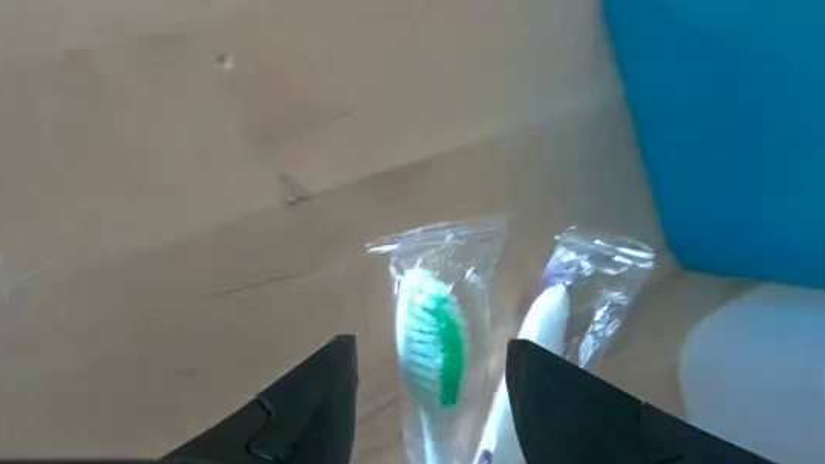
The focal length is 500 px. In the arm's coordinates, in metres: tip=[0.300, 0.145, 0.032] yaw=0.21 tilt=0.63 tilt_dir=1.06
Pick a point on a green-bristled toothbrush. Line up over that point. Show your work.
Green-bristled toothbrush: pixel (427, 351)
Going straight down, the gripper lands at: (398, 362)
Gap right in the picture ~ 0.005 m
Gap up in the picture ~ 0.003 m
Picture right, in the arm's axes = (cos(yaw), sin(yaw)) = (cos(0.21), sin(0.21)) = (0.978, 0.208)
Picture up, in the arm's axes = (-sin(yaw), cos(yaw)) = (-0.208, 0.978)
Move = gap right * picture right + gap up * picture up = 0.005 * (0.978, 0.208) + 0.003 * (-0.208, 0.978) = (0.004, 0.004) m
Target = tip + move = (0.300, 0.145) + (0.004, 0.004) = (0.304, 0.149) m
Length of the move = sqrt(0.004**2 + 0.004**2) = 0.006 m
Lined up to begin with (within 0.02 m)? 0.006 < 0.02, so yes
